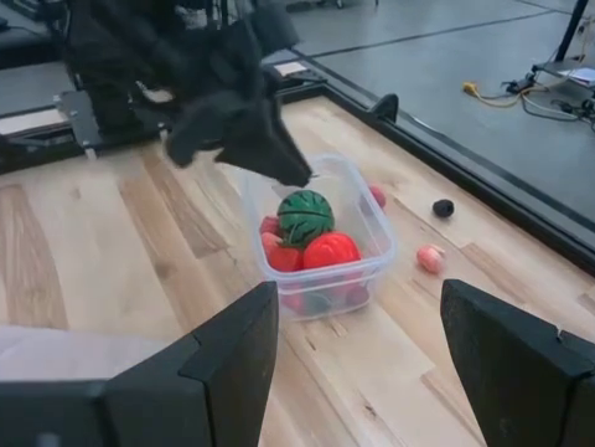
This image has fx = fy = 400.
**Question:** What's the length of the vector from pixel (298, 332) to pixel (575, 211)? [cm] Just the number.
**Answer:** 202.1

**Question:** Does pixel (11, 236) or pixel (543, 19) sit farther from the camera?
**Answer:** pixel (543, 19)

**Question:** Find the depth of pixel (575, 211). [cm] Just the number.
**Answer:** 186.9

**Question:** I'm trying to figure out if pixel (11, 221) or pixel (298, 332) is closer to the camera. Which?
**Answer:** pixel (298, 332)

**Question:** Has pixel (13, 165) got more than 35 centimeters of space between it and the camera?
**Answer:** Yes

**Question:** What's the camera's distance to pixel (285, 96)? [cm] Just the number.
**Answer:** 73.7

